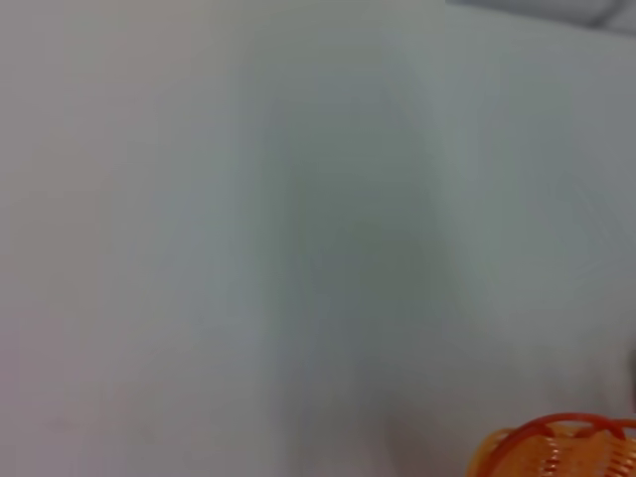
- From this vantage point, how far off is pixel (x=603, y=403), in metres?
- ~0.34 metres.
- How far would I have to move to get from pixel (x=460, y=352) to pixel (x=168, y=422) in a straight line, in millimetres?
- ~148 millimetres.
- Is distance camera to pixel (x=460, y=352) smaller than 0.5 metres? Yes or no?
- Yes.
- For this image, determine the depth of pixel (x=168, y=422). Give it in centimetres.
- ~25 centimetres.
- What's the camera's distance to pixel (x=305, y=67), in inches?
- ~13 inches.
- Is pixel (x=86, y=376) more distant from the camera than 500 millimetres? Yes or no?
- No.
